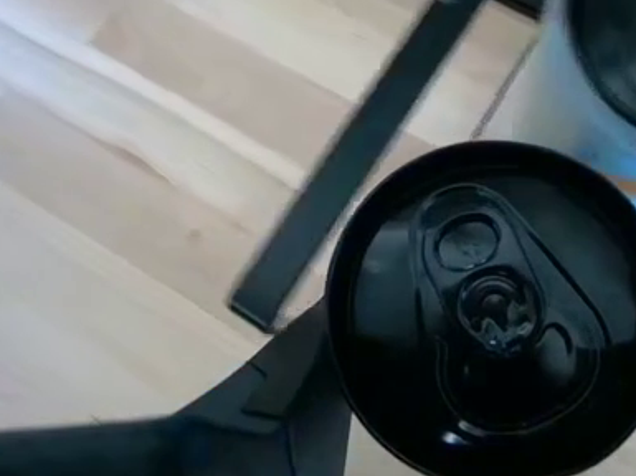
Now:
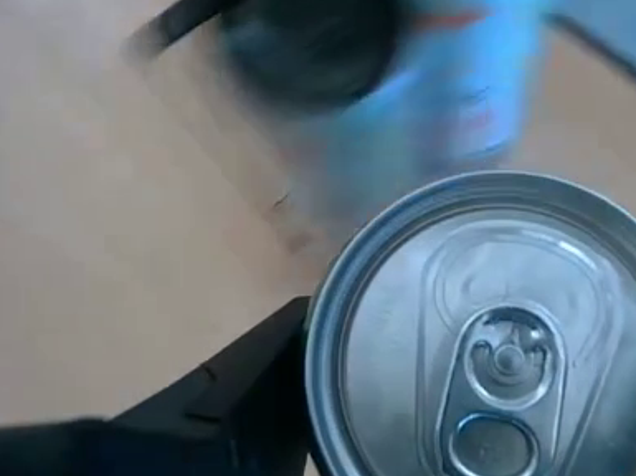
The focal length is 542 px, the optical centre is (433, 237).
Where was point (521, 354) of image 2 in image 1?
moved
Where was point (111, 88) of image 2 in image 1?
[112, 189]
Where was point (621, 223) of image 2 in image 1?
moved
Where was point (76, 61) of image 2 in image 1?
[61, 164]
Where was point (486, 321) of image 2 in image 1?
moved
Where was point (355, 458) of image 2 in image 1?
moved
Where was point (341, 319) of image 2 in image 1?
moved
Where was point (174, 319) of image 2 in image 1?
hidden
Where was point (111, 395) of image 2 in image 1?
out of view
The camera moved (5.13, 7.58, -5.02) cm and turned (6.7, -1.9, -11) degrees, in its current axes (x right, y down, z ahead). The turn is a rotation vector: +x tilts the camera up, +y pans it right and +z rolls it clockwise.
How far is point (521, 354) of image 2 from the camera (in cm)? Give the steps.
Same point in image 1: it moved, so can't triangulate
Depth ≈ 7.2 cm
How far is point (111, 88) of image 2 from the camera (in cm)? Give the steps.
Same point in image 1: (112, 189)
Lens distortion: small
Corrected for the turn = (112, 189) rotated by (-6.7, 1.9, 11) degrees = (147, 195)
Parallax in y = 195 - 88 = 107 px
Pixels from centre = 195 - 237 = -42 px
Depth = (focal length · move down - pixels from centre · move ahead) / parallax = (542 · 7.58 - (-42) · (-5.02)) / 107 = (4108.36 - 210.84) / 107 = 3897.52 / 107 = 36.4 cm
